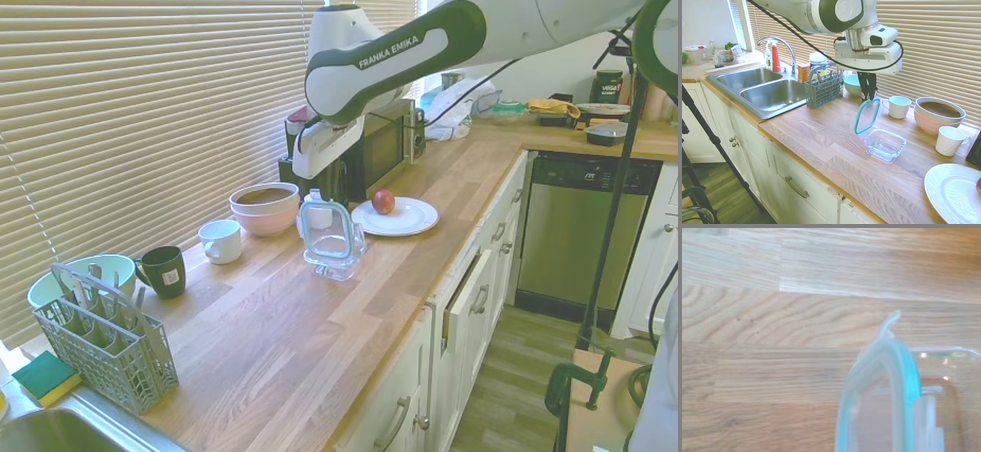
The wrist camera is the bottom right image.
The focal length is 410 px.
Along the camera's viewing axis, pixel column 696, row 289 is 37 centimeters out.
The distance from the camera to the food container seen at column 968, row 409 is 38 centimeters.
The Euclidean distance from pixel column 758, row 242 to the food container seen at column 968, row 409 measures 25 centimeters.
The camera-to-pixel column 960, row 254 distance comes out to 41 centimeters.
